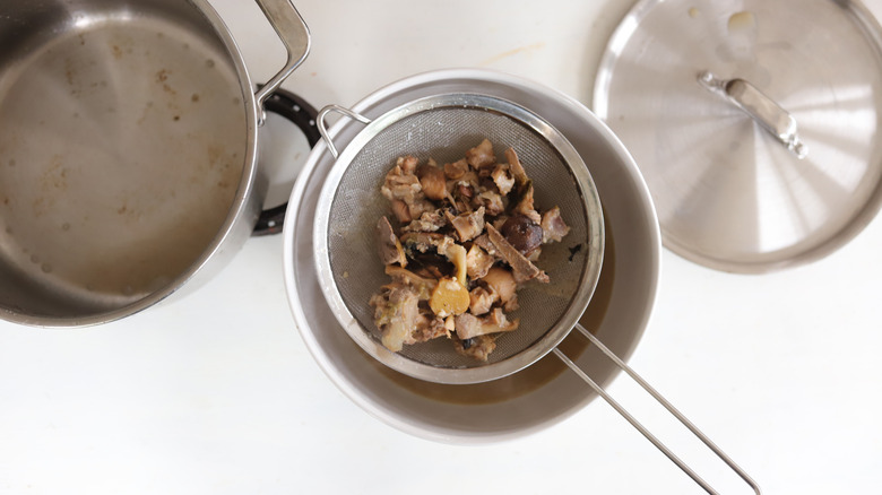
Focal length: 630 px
A grasp on the lid knob handle located at 758,109 requires a jaw opening of about 2 centimeters.
The estimated length of the long metal sieve handle located at 665,405 is 15 centimeters.
The longest measurement of the lid knob handle located at 758,109 is around 10 centimeters.
The distance between the lens and the lid knob handle located at 758,109 is 49 centimeters.
For the mesh strainer located at 446,146, the width is 21 centimeters.
The width of the sieve metal rim is 21 centimeters.
